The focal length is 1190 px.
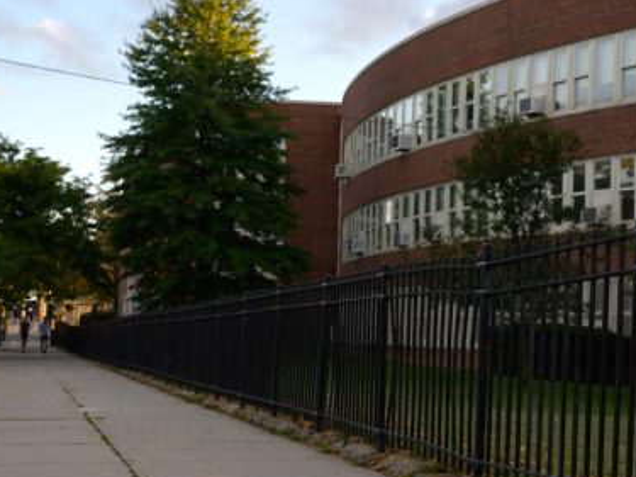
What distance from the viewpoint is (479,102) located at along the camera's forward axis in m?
34.2

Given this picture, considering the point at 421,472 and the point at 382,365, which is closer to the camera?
the point at 421,472

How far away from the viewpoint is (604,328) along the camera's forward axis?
588cm

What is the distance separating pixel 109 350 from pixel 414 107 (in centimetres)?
1209

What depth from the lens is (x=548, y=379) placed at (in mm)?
6307

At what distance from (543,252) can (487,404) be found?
3.77 ft

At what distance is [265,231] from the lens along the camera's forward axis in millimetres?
41327

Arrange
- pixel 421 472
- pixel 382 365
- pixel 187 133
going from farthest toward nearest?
pixel 187 133
pixel 382 365
pixel 421 472

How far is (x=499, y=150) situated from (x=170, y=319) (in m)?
7.18

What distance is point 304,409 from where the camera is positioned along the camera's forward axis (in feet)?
37.6

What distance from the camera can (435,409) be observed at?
25.8 ft

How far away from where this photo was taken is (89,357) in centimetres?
4657

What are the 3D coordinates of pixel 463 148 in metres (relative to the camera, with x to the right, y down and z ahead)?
(4.24, -2.62, 34.76)

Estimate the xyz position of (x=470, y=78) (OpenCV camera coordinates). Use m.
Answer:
(4.45, -4.64, 34.89)

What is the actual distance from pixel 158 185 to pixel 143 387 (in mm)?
19487

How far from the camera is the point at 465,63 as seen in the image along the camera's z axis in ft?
115

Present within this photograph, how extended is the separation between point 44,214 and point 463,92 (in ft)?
82.3

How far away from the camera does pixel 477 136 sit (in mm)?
25169

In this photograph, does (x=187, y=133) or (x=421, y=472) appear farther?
(x=187, y=133)

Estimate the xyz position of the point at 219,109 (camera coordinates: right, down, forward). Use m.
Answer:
(-3.15, -4.25, 41.25)

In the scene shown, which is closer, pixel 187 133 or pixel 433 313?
pixel 433 313

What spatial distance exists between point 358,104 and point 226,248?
28.1 feet

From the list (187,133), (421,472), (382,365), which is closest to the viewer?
(421,472)
